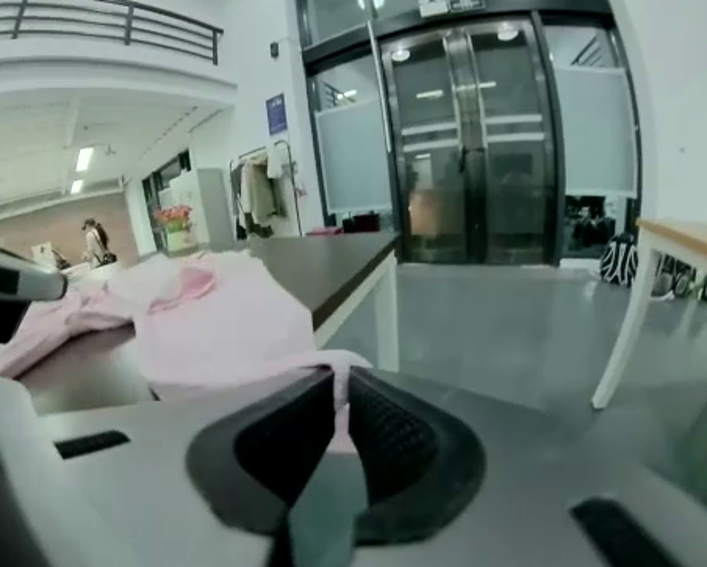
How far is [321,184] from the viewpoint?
2753 mm

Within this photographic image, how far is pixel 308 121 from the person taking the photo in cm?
240.3

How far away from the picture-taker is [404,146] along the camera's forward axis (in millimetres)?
2185

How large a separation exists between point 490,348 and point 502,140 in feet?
6.18

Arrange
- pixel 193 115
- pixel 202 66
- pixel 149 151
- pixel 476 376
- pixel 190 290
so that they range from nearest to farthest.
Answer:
pixel 190 290
pixel 476 376
pixel 202 66
pixel 193 115
pixel 149 151

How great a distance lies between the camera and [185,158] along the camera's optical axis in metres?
3.75

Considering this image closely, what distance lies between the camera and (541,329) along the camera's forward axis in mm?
1253

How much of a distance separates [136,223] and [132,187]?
1.02m

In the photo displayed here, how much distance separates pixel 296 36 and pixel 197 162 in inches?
99.67

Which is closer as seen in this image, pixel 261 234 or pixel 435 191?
pixel 435 191

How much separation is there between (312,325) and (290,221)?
9.055 feet

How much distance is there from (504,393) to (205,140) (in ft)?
14.88

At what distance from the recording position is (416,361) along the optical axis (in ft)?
4.01

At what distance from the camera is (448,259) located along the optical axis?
247.6cm

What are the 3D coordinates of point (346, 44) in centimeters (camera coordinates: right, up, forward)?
(-4.6, 260.9, 184.2)

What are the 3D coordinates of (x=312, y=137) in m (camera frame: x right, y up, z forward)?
(-0.494, 1.762, 2.497)

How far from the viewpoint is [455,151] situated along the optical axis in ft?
6.55

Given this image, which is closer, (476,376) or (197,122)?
(476,376)

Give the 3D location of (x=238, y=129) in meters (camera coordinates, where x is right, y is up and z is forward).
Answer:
(-1.563, 2.070, 2.588)

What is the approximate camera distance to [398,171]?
2320mm

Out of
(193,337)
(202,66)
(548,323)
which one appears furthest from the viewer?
(202,66)

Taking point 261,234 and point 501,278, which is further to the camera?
point 261,234

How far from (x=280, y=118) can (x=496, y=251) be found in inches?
111.45
